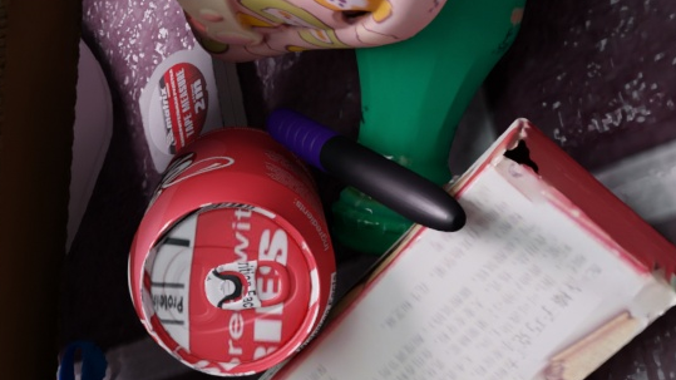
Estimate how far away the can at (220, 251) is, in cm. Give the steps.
Edges: (236, 126), (235, 377)
Physical size parallel to the image plane ≈ 10.1 cm
Size in pixels = sqrt((236 - 235)^2 + (377 - 126)^2) = 251 px
Focal length ≈ 1150 px
Depth = focal length * physical size / size in pixels = 1150 * 10.1 / 251 = 46.3 cm
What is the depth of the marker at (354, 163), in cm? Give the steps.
Edges: (267, 119), (464, 224)
Physical size parallel to the image plane ≈ 8.2 cm
Size in pixels = sqrt((464 - 267)^2 + (224 - 119)^2) = 223 px
Depth = focal length * physical size / size in pixels = 1150 * 8.2 / 223 = 42.3 cm
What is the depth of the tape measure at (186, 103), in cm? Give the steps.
Edges: (141, 124), (237, 68)
Physical size parallel to the image plane ≈ 5.6 cm
Size in pixels = sqrt((237 - 141)^2 + (124 - 68)^2) = 111 px
Depth = focal length * physical size / size in pixels = 1150 * 5.6 / 111 = 58.0 cm
